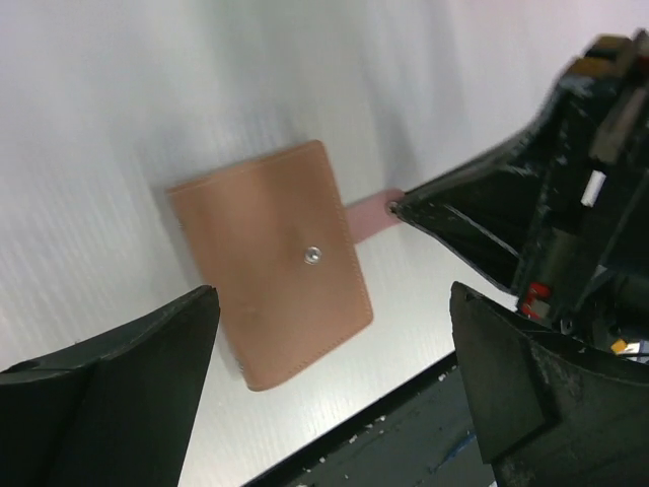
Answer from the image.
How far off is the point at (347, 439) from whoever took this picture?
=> Estimated at 9.6 inches.
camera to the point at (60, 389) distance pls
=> Somewhere near 2.5 inches.
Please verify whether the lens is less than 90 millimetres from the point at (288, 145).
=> No.
